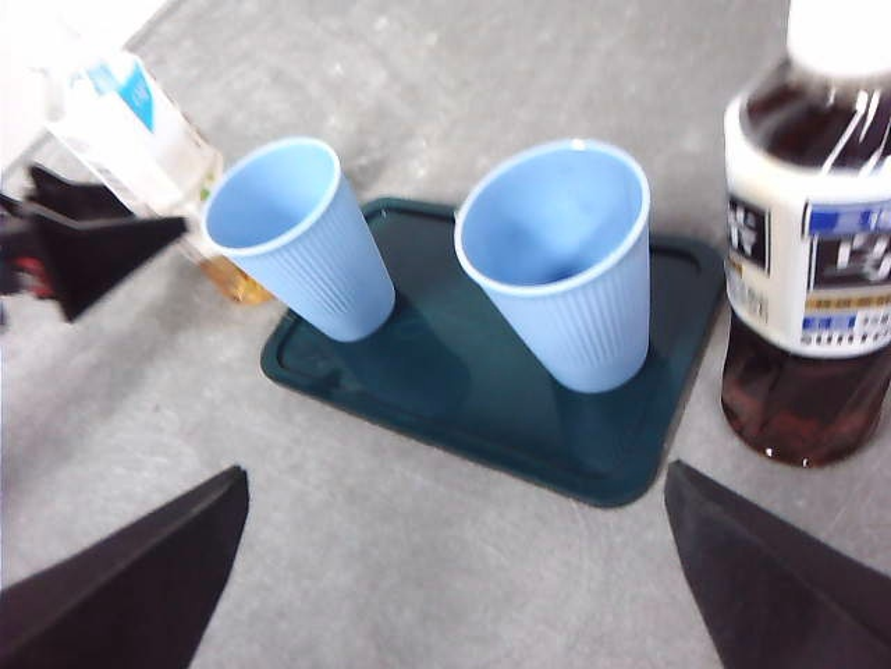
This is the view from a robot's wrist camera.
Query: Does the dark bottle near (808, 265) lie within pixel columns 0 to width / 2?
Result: No.
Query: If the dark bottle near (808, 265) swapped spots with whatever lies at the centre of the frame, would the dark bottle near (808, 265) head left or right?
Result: Left.
